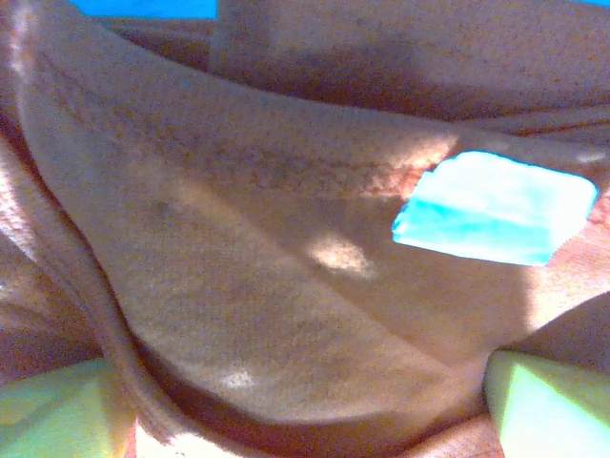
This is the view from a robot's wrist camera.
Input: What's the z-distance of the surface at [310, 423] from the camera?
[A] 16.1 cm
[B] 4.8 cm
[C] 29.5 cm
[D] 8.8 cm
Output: [D]
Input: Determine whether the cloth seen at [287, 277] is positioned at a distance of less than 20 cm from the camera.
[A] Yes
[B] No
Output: [A]
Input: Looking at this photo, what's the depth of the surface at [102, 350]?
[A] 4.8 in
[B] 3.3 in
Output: [B]
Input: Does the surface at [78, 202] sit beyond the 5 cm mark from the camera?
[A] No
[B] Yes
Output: [B]
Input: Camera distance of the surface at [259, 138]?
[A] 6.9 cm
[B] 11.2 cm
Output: [A]
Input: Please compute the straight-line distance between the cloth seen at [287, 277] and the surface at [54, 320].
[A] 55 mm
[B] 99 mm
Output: [A]
